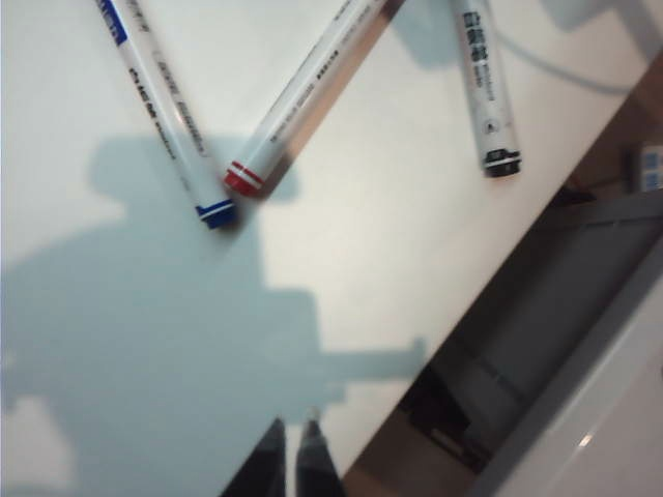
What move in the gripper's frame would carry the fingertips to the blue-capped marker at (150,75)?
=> It's 7.0 cm to the left, 4.8 cm up and 13.9 cm forward.
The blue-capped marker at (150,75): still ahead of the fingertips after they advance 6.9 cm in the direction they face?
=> yep
